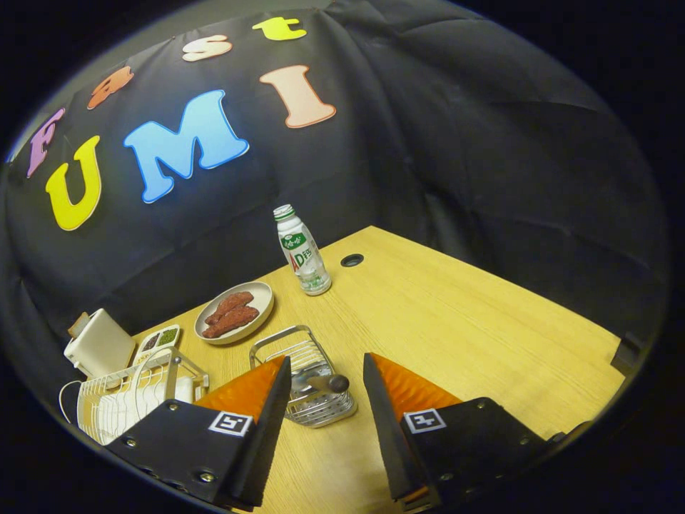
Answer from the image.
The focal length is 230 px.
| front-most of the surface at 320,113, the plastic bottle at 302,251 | the plastic bottle at 302,251 |
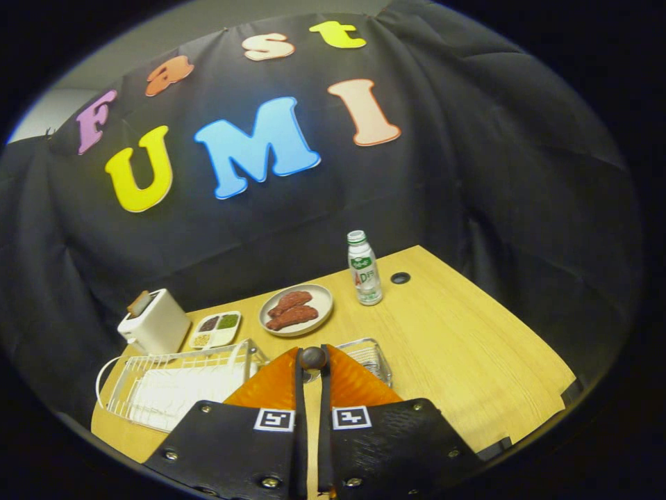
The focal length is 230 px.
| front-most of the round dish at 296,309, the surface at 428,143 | the round dish at 296,309 |
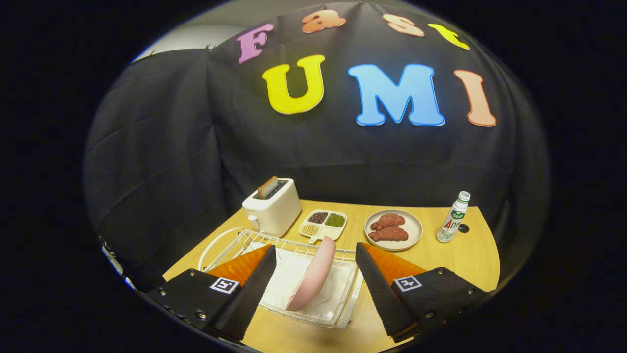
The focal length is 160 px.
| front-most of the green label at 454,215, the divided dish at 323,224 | the green label |
